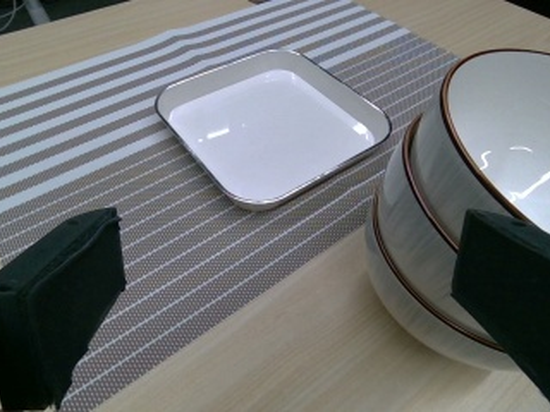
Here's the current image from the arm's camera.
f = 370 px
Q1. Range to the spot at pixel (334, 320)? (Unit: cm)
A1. The depth is 21.7 centimeters.

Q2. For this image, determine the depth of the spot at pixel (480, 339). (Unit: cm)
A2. Around 14.6 centimeters.

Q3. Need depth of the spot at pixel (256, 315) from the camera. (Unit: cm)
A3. Somewhere near 21.5 centimeters.

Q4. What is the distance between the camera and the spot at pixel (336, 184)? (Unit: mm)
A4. Maybe 281 millimeters.

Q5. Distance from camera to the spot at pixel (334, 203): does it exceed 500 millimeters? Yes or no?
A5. No

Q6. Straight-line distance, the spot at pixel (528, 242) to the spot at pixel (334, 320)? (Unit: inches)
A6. It comes to 6.1 inches.

